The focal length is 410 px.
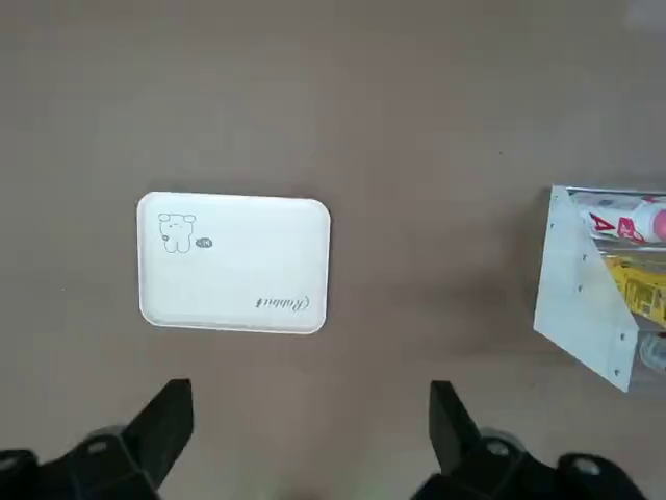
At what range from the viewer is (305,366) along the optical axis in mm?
687

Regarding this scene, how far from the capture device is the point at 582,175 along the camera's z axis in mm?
632

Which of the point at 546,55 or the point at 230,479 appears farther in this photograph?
the point at 230,479

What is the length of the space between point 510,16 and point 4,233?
86.7cm

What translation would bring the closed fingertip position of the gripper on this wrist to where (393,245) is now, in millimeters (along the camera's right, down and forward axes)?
(104, -67, 497)

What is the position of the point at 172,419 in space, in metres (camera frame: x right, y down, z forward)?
(-0.050, 0.050, 0.124)

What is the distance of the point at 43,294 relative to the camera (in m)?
0.67

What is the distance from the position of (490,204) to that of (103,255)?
634mm

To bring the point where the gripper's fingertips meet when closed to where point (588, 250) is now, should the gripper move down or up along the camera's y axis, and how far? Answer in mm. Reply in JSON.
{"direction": "up", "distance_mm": 58}

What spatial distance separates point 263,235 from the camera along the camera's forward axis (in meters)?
0.65

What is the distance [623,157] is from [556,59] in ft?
0.61

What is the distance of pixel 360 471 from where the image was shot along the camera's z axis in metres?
0.72

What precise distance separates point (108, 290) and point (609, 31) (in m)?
0.88

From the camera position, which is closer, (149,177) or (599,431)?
(149,177)

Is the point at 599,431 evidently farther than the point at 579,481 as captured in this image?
Yes

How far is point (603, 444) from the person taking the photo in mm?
705

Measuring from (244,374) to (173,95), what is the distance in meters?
0.47

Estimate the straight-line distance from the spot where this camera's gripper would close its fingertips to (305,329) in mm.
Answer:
525

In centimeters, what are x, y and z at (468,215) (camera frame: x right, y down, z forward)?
(21.4, -6.5, 64.4)

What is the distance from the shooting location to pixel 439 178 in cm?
63.5

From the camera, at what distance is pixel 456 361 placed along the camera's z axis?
2.242 feet

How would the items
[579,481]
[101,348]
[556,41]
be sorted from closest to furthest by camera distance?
1. [579,481]
2. [556,41]
3. [101,348]

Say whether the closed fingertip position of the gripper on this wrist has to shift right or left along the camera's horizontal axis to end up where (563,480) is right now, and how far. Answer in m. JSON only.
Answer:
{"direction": "right", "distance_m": 0.060}

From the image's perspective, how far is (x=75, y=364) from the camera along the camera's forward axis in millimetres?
691

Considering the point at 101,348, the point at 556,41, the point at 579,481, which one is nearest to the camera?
the point at 579,481

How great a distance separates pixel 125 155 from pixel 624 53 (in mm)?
782

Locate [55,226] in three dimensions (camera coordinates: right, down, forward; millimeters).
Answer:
(-455, -48, 653)
